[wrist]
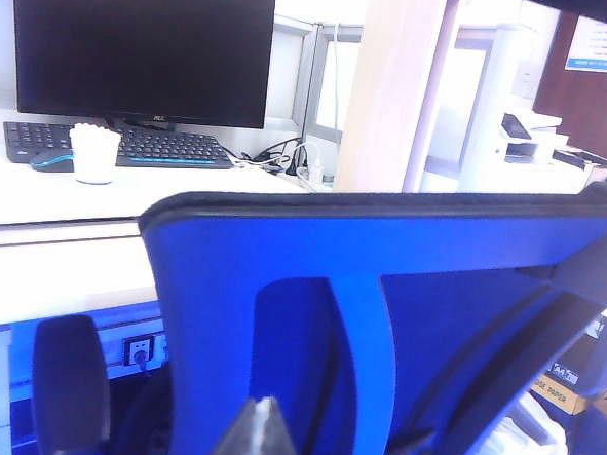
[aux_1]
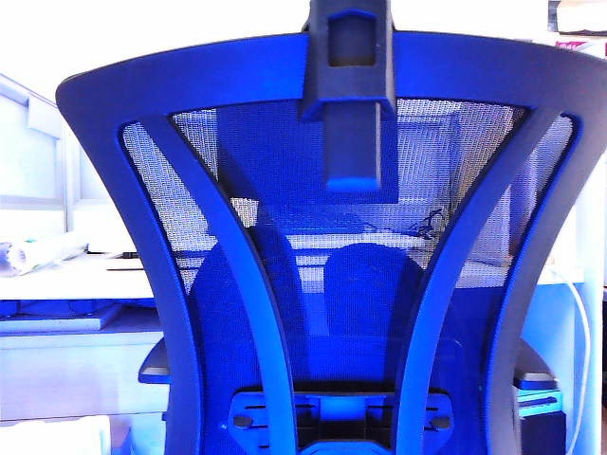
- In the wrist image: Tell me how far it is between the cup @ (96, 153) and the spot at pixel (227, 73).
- About 501 mm, straight-line.
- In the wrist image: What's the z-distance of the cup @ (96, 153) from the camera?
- I'd estimate 802 mm.
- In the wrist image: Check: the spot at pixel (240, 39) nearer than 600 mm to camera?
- no
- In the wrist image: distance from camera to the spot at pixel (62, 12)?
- Somewhere near 951 mm.
